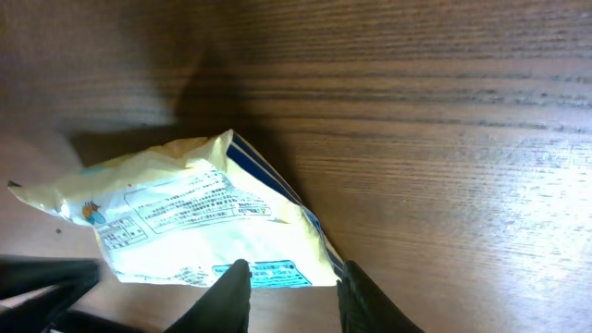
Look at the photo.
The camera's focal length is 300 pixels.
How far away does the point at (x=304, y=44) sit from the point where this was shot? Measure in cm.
13 centimeters
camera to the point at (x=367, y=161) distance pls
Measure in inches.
6 inches
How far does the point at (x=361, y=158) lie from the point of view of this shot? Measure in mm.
157 millimeters
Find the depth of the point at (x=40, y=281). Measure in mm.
166 millimeters
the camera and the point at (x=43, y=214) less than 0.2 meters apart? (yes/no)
no
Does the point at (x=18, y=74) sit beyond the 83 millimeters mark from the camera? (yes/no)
yes
